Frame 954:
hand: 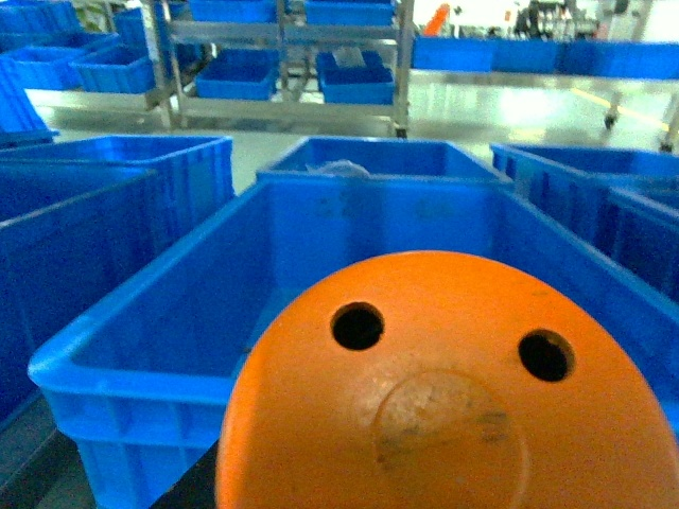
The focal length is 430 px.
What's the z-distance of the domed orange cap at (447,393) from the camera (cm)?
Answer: roughly 6.5 cm
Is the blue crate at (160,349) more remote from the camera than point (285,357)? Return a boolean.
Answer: true
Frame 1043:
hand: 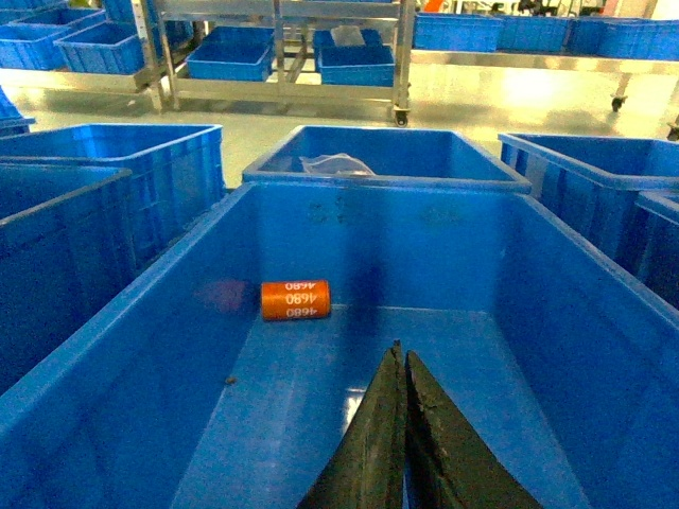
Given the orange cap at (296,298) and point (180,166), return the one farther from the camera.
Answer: point (180,166)
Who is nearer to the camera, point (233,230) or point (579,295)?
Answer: point (579,295)
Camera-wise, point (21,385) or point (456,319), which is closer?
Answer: point (21,385)
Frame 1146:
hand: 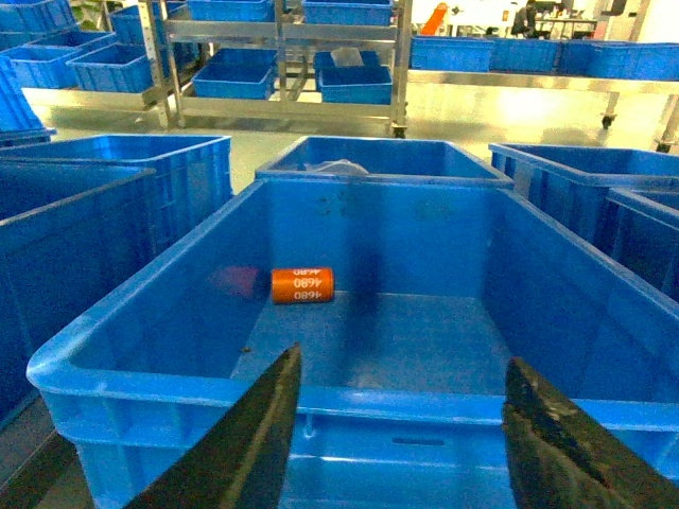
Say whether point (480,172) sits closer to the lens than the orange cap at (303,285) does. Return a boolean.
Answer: false
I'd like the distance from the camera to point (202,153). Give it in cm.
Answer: roughly 83.9 cm
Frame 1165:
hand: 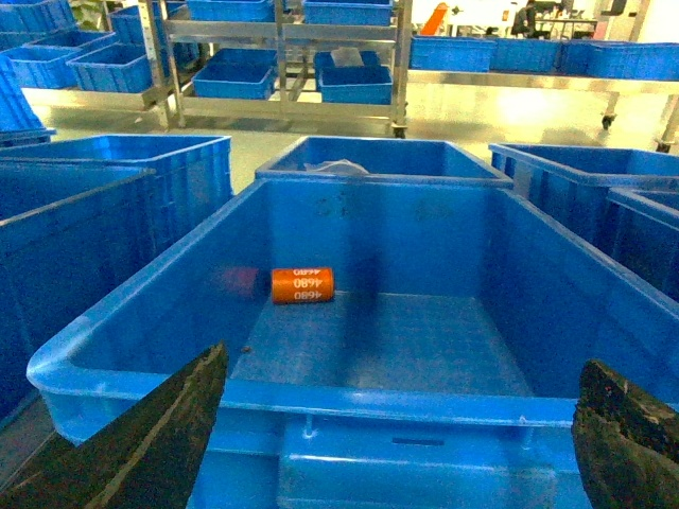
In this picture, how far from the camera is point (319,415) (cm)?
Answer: roughly 15.9 cm
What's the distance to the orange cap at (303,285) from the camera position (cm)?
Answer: roughly 55.1 cm
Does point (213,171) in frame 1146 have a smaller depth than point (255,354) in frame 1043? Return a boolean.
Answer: false
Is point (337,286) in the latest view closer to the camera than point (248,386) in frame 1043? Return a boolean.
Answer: false
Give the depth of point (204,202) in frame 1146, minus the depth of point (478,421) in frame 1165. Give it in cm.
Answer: 71.7 cm
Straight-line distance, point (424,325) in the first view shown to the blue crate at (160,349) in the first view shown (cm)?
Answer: roughly 23.9 cm
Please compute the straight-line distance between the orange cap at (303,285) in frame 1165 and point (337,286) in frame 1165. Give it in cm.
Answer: roughly 6.1 cm
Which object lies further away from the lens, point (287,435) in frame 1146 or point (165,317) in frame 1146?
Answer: point (165,317) in frame 1146
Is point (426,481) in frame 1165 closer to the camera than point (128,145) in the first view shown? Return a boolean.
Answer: true
